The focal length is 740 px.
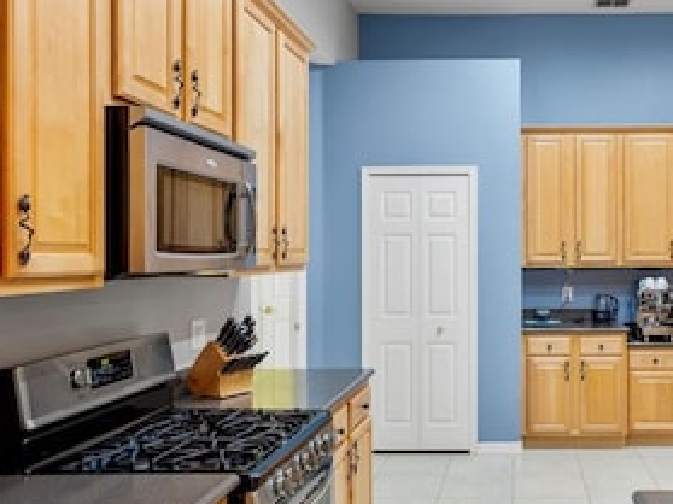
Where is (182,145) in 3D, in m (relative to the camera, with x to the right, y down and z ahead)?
(-0.41, -0.29, 2.20)

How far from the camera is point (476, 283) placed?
17.4ft

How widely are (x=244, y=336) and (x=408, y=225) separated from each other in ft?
8.36

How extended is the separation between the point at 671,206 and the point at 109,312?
4.35 m

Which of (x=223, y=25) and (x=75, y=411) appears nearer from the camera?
(x=75, y=411)

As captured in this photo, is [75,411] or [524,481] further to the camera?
[524,481]

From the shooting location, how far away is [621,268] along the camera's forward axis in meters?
5.69

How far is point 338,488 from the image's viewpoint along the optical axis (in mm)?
3004

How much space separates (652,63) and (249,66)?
408 centimetres

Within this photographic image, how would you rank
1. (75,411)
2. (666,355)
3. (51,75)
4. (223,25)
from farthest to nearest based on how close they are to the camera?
1. (666,355)
2. (223,25)
3. (75,411)
4. (51,75)

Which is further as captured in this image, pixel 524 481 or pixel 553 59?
pixel 553 59

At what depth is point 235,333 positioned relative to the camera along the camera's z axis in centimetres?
306

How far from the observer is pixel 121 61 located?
6.73 ft

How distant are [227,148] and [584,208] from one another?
376 centimetres

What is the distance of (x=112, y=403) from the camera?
245 centimetres

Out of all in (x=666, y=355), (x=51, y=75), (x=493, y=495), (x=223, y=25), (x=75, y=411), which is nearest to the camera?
(x=51, y=75)

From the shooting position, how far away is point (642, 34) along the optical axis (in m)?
5.72

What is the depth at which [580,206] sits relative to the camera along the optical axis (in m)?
5.55

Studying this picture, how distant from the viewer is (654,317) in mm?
5365

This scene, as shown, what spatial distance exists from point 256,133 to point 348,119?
2.57m

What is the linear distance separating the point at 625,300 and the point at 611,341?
24.9 inches

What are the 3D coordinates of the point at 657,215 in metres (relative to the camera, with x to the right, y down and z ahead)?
(2.50, -0.28, 5.41)

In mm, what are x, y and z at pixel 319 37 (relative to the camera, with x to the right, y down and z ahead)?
(-85, -1446, 5112)
